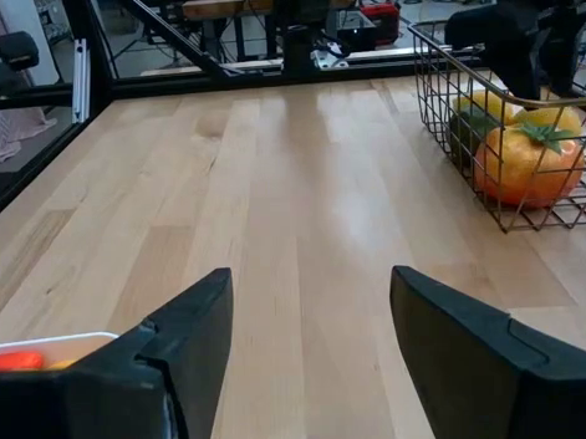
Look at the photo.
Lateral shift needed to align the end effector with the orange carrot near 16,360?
That's 12.0 cm to the left.

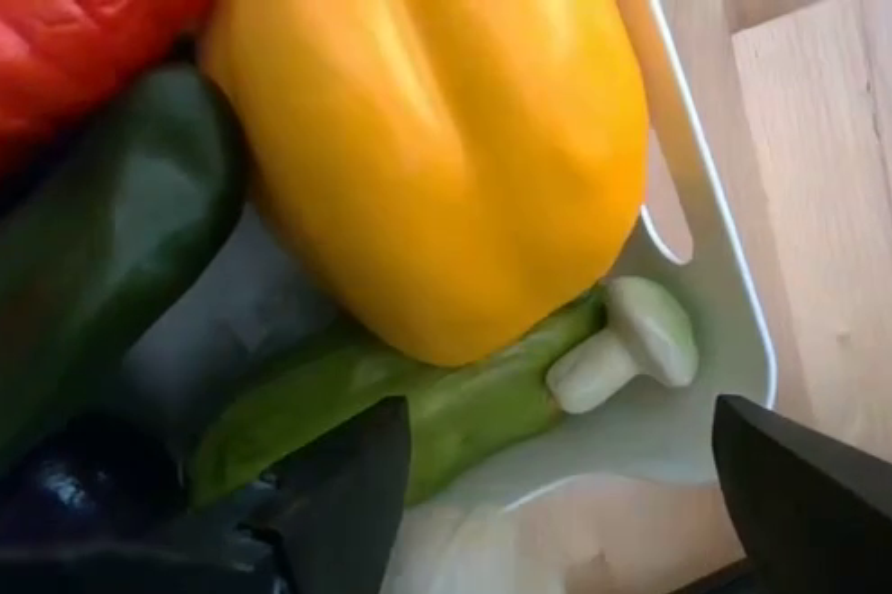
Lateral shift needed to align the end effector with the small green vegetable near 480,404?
That's 1.9 cm to the left.

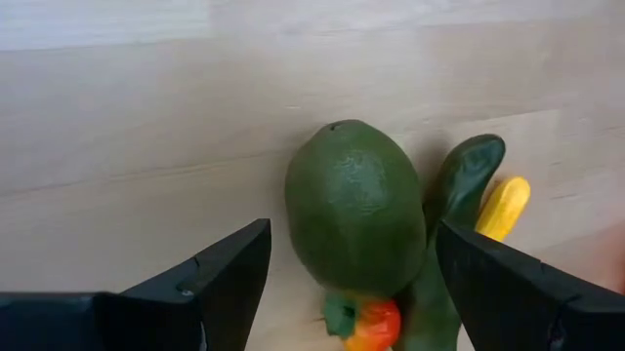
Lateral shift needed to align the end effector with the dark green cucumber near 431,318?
That's 4.9 cm to the right.

